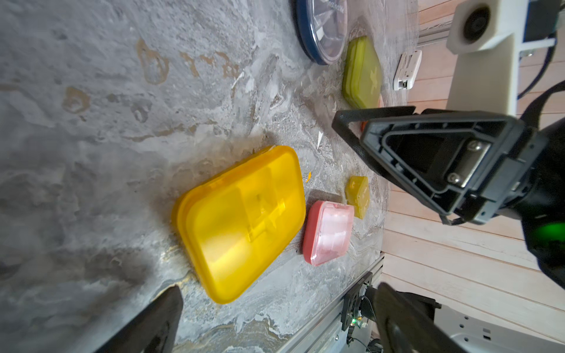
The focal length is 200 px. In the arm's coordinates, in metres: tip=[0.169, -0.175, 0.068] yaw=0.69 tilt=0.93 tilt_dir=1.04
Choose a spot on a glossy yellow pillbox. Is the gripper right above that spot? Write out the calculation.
Glossy yellow pillbox: at (241, 223)
Spot straight below the gripper: (231, 264)
Offset right in the picture: about 0.009 m
Offset up in the picture: about 0.021 m
Picture right, in the arm's axes = (cos(yaw), sin(yaw)) = (cos(0.69), sin(0.69)) = (0.771, 0.637)
Picture up, in the arm's axes = (-sin(yaw), cos(yaw)) = (-0.637, 0.771)
Move = offset right * picture right + offset up * picture up = 0.009 * (0.771, 0.637) + 0.021 * (-0.637, 0.771) = (-0.006, 0.022) m
Target = tip + move = (0.169, -0.175) + (-0.006, 0.022) = (0.163, -0.153) m
Distance to move = sqrt((-0.006)^2 + 0.022^2) = 0.023 m
Lined up (within 0.02 m)? 0.023 >= 0.02, so no
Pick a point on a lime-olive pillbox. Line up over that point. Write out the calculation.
Lime-olive pillbox: at (362, 73)
Spot straight below the gripper: (231, 264)
Offset right in the picture: about 0.203 m
Offset up in the picture: about 0.140 m
Picture right, in the arm's axes = (cos(yaw), sin(yaw)) = (cos(0.69), sin(0.69)) = (0.771, 0.637)
Picture up, in the arm's axes = (-sin(yaw), cos(yaw)) = (-0.637, 0.771)
Move = offset right * picture right + offset up * picture up = 0.203 * (0.771, 0.637) + 0.140 * (-0.637, 0.771) = (0.067, 0.237) m
Target = tip + move = (0.169, -0.175) + (0.067, 0.237) = (0.236, 0.062) m
Distance to move = sqrt(0.067^2 + 0.237^2) = 0.246 m
Lined up before the move (within 0.02 m)? 0.246 >= 0.02, so no
